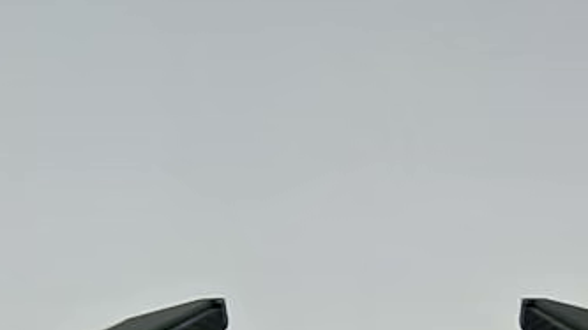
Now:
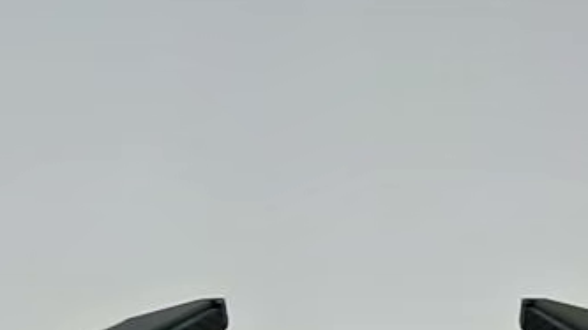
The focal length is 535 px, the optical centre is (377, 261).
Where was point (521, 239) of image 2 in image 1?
[490, 294]
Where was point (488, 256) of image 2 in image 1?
[458, 312]
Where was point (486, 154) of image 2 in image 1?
[453, 213]
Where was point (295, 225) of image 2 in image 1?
[268, 286]
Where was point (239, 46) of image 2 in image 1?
[211, 116]
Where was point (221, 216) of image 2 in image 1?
[194, 279]
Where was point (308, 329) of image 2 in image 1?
out of view
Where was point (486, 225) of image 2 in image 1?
[455, 281]
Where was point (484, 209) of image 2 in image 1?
[453, 266]
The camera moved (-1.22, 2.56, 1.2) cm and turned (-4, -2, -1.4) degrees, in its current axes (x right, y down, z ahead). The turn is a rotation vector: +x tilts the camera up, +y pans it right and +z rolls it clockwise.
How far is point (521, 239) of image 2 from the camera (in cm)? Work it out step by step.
In image 1: (490, 294)
Lens distortion: small
With the camera's turn undone = (490, 294) rotated by (4, 2, 1.4) degrees = (509, 260)
Shift in y = 260 − 239 = 21 px
Pixels from centre = 260 − 261 = -1 px
Depth = (focal length × move down − pixels from centre × move ahead) / shift = (535 × 2.56 − (-1) × 1.2) / 21 = (1369.6 − (-1.2)) / 21 = 1370.8 / 21 = 65.3 cm
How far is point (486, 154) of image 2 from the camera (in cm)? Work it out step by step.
In image 1: (453, 213)
Lens distortion: small
With the camera's turn undone = (453, 213) rotated by (4, 2, 1.4) degrees = (475, 177)
Shift in y = 177 − 154 = 23 px
Pixels from centre = 177 − 261 = -84 px
Depth = (focal length × move down − pixels from centre × move ahead) / shift = (535 × 2.56 − (-84) × 1.2) / 23 = (1369.6 − (-100.8)) / 23 = 1470.4 / 23 = 63.9 cm
